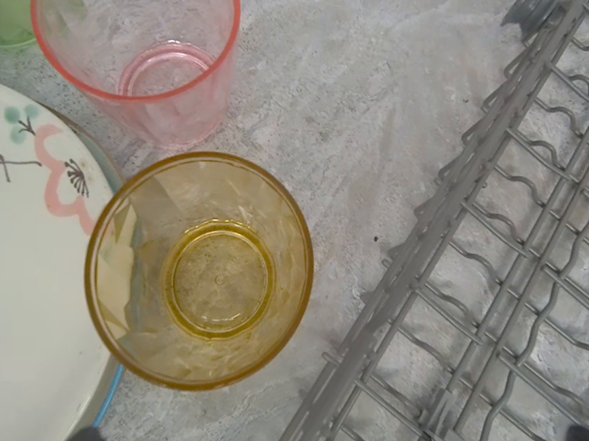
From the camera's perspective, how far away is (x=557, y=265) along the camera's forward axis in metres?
0.283

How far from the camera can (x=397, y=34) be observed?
11.91 inches

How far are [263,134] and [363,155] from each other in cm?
6.4

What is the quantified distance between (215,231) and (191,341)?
0.056 meters

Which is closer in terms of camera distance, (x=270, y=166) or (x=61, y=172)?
(x=61, y=172)

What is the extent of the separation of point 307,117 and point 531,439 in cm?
22.0

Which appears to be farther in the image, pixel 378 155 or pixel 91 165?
pixel 378 155

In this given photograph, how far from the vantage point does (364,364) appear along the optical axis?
0.856 feet

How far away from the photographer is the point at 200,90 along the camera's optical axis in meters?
0.198

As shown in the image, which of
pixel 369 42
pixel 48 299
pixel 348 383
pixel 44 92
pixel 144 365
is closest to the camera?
pixel 144 365

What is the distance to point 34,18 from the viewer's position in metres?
0.190

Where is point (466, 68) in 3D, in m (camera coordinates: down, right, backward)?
(-0.097, 0.119, -0.302)

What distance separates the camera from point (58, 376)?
22.1 cm

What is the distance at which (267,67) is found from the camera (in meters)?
0.292

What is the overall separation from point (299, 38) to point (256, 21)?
30 millimetres

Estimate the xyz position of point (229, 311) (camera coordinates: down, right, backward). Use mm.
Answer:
(46, -34, -264)

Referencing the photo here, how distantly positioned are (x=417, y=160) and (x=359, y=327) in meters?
0.103

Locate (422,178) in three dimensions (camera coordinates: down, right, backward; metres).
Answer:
(-0.025, 0.081, -0.286)

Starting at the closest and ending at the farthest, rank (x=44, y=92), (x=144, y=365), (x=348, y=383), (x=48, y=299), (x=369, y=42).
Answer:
(x=144, y=365), (x=48, y=299), (x=348, y=383), (x=44, y=92), (x=369, y=42)

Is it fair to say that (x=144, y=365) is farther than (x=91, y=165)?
No

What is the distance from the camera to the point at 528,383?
0.263 m

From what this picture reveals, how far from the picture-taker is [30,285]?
23.3cm

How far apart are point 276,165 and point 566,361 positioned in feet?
0.681
